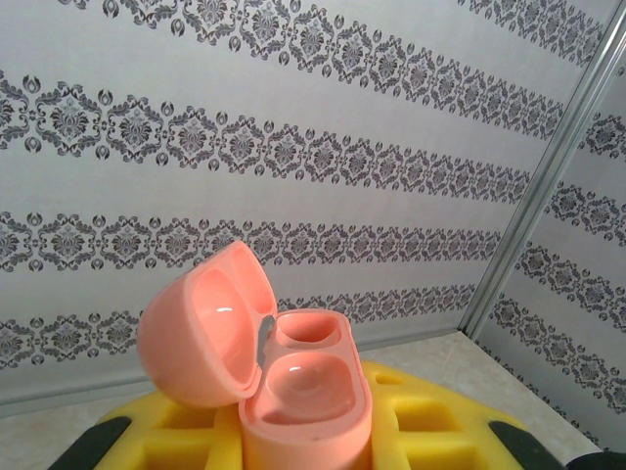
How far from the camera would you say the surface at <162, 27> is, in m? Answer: Approximately 0.373 metres.
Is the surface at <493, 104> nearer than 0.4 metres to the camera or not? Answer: No.
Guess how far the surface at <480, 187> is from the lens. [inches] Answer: Approximately 28.3 inches.
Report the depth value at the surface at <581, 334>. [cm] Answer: Approximately 72.5 centimetres.
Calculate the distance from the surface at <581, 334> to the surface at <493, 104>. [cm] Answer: Approximately 46.7 centimetres.
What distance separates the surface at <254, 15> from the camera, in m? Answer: Approximately 0.407 metres.
